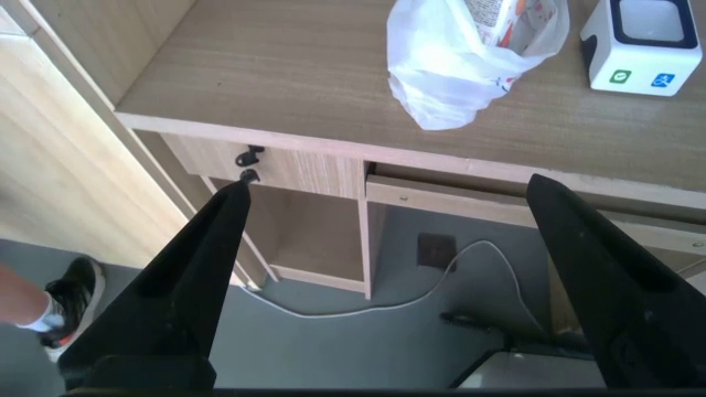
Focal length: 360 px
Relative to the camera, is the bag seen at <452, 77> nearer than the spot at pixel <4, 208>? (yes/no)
yes
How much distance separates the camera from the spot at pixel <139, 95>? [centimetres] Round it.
47 centimetres
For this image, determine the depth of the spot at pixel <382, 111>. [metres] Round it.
0.44 metres
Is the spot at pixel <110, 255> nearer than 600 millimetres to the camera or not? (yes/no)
no
